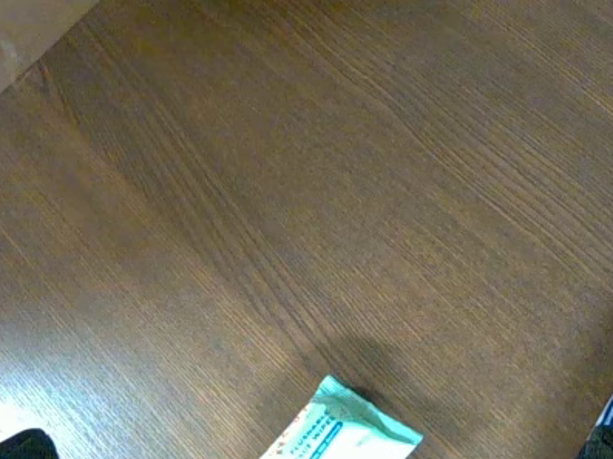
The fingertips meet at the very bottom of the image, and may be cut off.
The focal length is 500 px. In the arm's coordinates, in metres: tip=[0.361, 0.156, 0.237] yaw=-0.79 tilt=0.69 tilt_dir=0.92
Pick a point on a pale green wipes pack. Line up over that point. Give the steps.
Pale green wipes pack: at (345, 442)
Going straight down, the gripper lands at: (373, 415)
Gap right in the picture ≈ -0.016 m
Gap up in the picture ≈ -0.015 m
Picture right, in the arm's axes = (cos(yaw), sin(yaw)) = (cos(-0.79), sin(-0.79)) = (0.704, -0.710)
Picture up, in the arm's axes = (-sin(yaw), cos(yaw)) = (0.710, 0.704)
Move = gap right × picture right + gap up × picture up = -0.016 × (0.704, -0.710) + (-0.015) × (0.710, 0.704) = (-0.022, 0.001) m
Target = tip + move = (0.361, 0.156) + (-0.022, 0.001) = (0.339, 0.157) m
Distance to move = √((-0.022)² + 0.001²) = 0.022 m
Lined up to begin with (within 0.02 m)? 0.022 ≥ 0.02, so no
